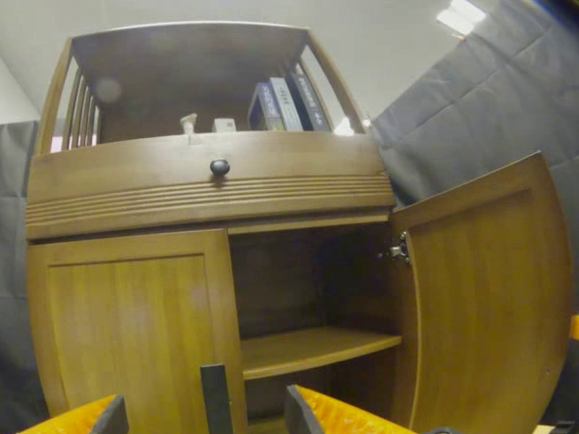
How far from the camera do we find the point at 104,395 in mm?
263

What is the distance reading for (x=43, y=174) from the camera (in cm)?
31.9

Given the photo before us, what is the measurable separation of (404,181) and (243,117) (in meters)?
0.852

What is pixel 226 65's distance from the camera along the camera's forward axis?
769mm

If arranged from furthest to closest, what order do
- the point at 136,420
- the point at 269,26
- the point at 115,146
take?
the point at 269,26 → the point at 115,146 → the point at 136,420

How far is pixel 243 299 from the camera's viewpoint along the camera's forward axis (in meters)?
0.670

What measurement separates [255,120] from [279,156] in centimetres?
37.4

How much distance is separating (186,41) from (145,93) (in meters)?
0.247

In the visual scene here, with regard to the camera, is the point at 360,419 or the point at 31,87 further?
the point at 31,87

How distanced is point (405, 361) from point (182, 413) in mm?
356

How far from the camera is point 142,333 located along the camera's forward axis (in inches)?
12.11

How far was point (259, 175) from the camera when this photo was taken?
420 mm

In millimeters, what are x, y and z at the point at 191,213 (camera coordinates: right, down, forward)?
(-123, -6, 370)

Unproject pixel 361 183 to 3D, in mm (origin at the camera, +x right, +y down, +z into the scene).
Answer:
(115, -59, 466)

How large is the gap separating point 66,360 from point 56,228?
0.201 metres

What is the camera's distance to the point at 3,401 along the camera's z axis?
1.529 ft

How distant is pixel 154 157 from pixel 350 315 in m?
0.517

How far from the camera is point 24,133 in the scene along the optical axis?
2.830ft

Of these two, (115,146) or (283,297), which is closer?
(115,146)

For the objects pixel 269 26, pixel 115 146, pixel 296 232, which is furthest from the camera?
pixel 269 26

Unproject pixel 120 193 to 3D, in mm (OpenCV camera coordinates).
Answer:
(-217, -40, 349)

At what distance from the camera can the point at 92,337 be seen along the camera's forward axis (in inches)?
11.08

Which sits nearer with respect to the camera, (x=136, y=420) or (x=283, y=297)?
(x=136, y=420)
